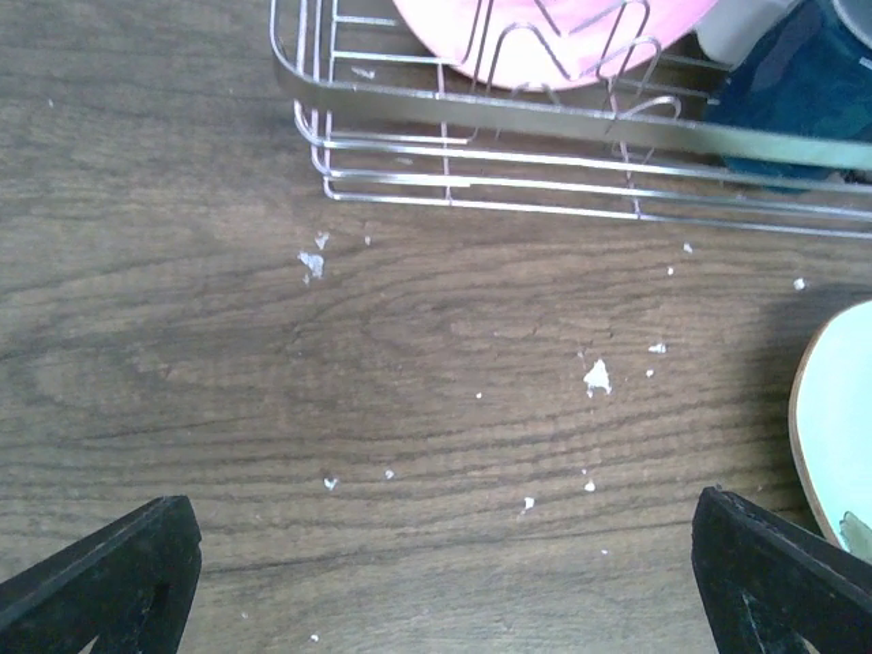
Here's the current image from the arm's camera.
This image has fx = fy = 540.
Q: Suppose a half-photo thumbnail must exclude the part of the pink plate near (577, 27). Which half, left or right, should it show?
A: Left
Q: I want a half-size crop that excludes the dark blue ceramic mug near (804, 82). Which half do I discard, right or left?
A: Right
